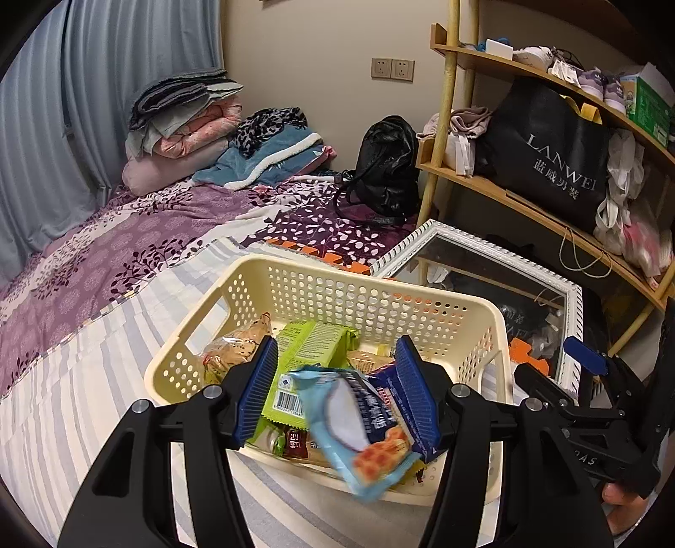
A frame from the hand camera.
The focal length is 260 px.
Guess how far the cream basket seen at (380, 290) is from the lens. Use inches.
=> 10.1 inches
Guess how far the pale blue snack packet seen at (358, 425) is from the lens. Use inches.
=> 5.8 inches
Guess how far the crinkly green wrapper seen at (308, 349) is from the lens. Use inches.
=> 9.1 inches
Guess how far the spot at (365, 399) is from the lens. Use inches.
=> 6.3 inches
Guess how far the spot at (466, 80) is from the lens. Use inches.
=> 20.7 inches
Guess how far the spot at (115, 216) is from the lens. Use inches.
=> 31.9 inches
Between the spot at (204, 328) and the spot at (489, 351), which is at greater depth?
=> the spot at (204, 328)
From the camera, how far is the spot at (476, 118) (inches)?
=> 18.4 inches
